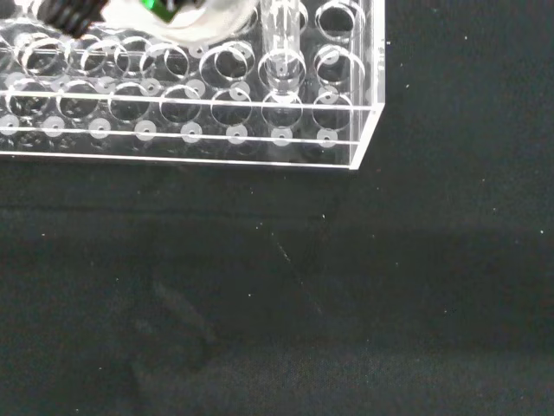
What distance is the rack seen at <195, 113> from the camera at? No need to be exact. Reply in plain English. Roughly 279 mm.
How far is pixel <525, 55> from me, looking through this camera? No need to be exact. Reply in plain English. It's about 298 mm away.
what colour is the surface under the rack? black
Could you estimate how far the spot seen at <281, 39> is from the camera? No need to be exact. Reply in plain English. It's about 229 mm away.
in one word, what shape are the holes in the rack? round
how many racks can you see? there's one rack in view.
